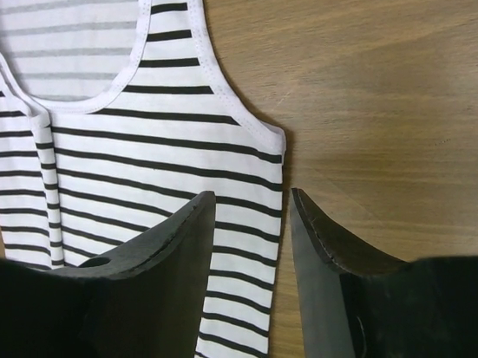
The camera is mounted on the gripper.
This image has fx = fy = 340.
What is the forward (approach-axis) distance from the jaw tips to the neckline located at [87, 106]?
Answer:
Approximately 4.9 in.
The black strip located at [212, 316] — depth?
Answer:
Approximately 10.1 in.
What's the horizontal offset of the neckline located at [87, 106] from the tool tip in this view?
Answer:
Left 5.4 in.
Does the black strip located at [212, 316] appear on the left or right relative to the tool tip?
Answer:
Left.
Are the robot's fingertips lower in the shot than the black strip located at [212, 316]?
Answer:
No.
